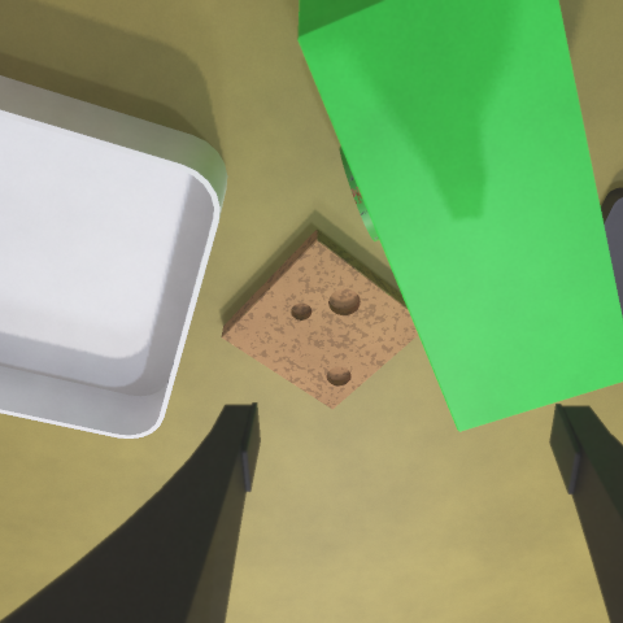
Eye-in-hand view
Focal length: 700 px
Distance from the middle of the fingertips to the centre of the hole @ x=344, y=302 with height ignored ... 80 mm
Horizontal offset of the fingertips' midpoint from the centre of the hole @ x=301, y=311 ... 89 mm
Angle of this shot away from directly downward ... 34°
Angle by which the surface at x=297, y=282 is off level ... 0°
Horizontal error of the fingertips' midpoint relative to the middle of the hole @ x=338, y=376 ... 126 mm
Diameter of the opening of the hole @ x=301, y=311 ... 10 mm
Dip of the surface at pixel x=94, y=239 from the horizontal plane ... 0°
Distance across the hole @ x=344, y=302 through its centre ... 16 mm
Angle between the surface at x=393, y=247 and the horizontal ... 0°
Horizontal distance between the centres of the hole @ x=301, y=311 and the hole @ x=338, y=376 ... 46 mm
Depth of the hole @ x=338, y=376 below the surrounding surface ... 5 mm
